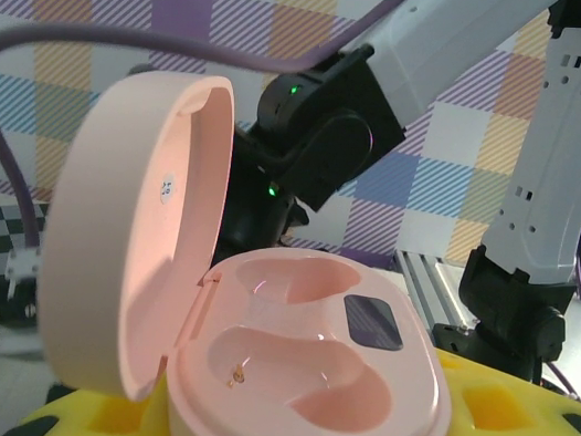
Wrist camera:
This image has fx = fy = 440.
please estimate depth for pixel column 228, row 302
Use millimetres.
73
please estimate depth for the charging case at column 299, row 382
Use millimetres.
62
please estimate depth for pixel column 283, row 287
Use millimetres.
91
